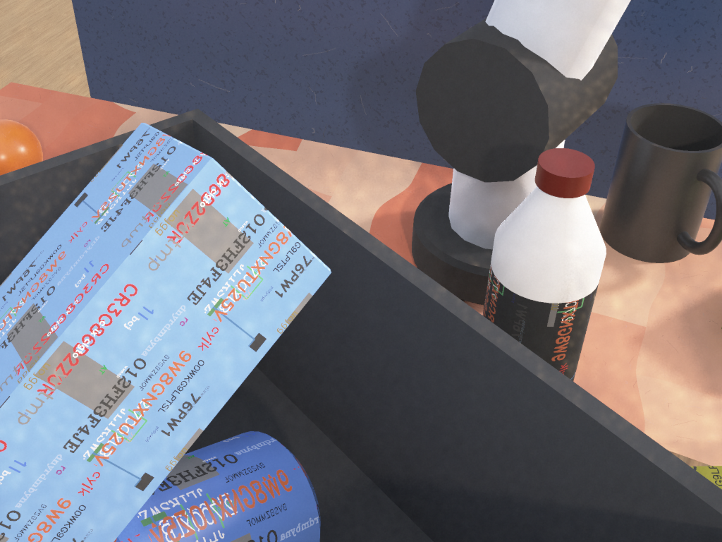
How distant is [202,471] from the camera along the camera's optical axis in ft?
1.32

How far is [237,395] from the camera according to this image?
1.831 feet

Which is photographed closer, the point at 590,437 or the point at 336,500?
the point at 590,437

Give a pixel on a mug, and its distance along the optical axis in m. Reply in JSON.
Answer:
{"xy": [664, 184], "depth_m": 0.639}

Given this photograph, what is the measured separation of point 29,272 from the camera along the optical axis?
31.7 centimetres

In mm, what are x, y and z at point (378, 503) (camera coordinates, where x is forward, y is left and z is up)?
(495, -10, -135)

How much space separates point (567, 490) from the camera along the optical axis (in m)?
0.36

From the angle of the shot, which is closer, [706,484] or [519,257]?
[706,484]

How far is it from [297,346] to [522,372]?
7.64 inches

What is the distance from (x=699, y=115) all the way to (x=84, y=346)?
0.55m

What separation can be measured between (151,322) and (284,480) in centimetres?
15.3

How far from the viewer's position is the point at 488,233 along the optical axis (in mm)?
627

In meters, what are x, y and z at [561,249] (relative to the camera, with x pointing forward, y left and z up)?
(0.464, -0.109, 0.012)

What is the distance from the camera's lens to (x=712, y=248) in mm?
638

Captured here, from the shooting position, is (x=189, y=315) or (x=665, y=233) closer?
(x=189, y=315)

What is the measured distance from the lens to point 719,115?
0.82 meters

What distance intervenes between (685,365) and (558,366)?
0.14m

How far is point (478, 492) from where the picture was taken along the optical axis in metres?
0.42
